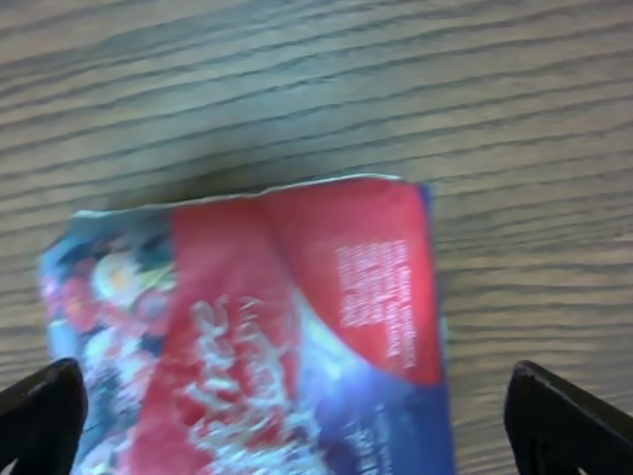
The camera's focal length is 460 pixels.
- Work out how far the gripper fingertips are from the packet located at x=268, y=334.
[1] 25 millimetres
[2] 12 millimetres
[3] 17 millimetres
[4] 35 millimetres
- 4
